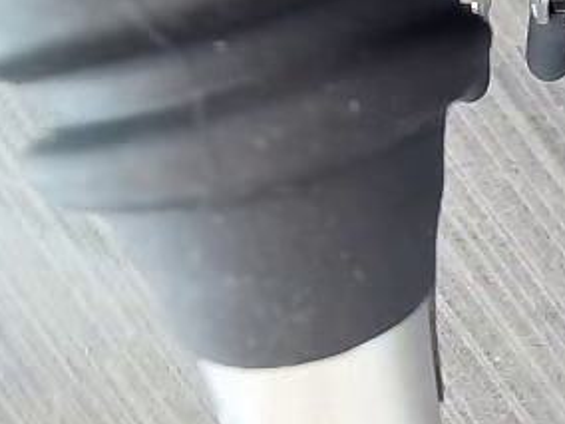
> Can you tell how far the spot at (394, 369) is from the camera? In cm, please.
I'd say 6.6 centimetres.
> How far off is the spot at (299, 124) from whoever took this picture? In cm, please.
5.2 centimetres from the camera.
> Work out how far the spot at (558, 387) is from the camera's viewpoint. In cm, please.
Around 62.6 centimetres.
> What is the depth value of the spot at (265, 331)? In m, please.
I'd estimate 0.063 metres.
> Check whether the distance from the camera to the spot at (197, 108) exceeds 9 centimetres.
No.
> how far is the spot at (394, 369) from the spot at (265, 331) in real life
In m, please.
Looks like 0.016 metres.
